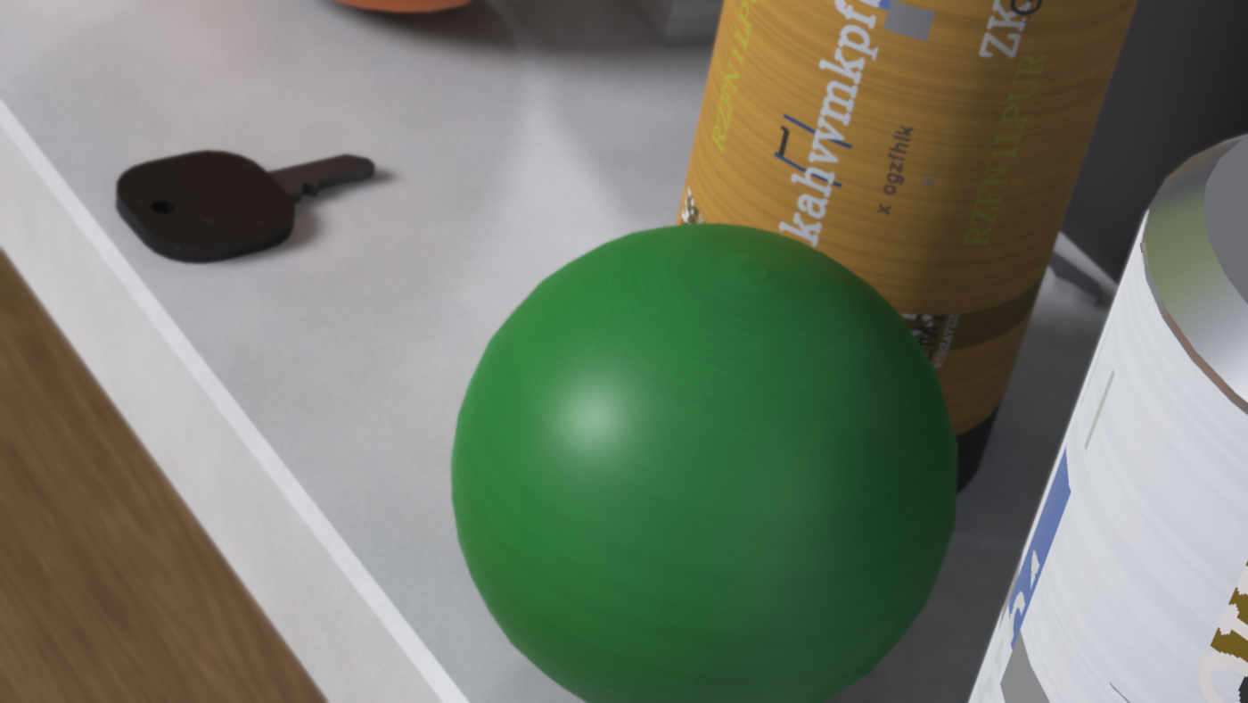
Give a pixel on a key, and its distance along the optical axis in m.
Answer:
(222, 202), 0.388 m

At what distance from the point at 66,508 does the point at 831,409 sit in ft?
4.76

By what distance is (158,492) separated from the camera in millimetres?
1686

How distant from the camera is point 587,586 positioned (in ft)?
0.90

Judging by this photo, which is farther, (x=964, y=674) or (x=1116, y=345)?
(x=964, y=674)

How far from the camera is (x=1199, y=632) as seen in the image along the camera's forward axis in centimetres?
19.7

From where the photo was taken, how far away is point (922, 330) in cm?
33.2

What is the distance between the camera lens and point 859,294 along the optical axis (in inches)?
11.37

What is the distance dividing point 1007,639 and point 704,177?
12.6cm

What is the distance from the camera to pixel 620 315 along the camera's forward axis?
27.9cm

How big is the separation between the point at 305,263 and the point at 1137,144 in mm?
149

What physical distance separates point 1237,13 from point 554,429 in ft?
0.55

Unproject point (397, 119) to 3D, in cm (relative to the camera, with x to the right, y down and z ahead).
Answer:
(-4.2, -4.3, 42.5)

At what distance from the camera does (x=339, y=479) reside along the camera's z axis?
13.42 inches

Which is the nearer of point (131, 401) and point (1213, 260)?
point (1213, 260)

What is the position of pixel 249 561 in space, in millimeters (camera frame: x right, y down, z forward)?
(-58, 33, 356)

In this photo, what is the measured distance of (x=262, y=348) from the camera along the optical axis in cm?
36.3

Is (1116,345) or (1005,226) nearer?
(1116,345)
